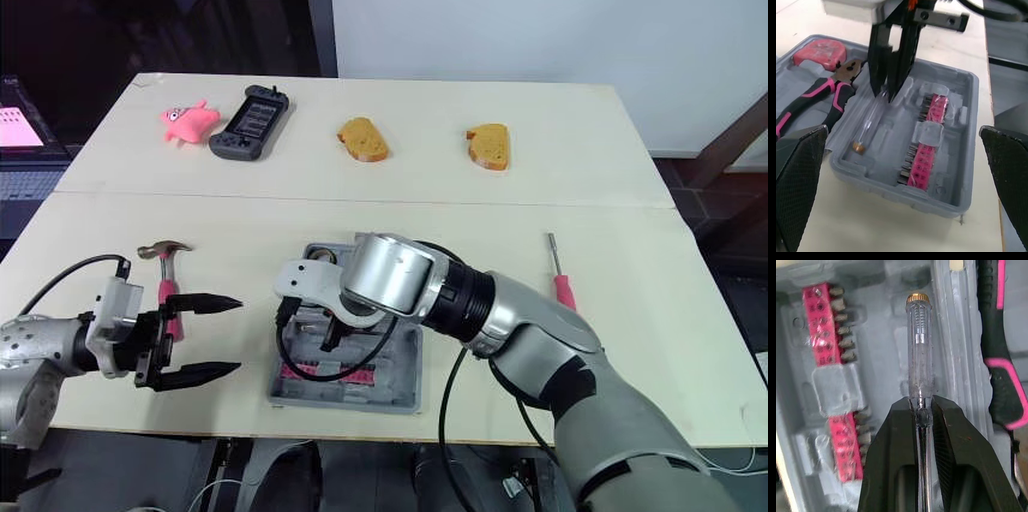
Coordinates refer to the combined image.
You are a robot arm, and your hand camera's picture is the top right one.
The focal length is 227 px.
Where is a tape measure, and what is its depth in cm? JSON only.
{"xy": [819, 53], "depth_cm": 30.0}
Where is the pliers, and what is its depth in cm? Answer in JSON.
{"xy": [816, 101], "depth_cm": 24.8}
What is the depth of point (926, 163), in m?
0.198
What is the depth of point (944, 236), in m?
0.170
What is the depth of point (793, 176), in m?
0.067
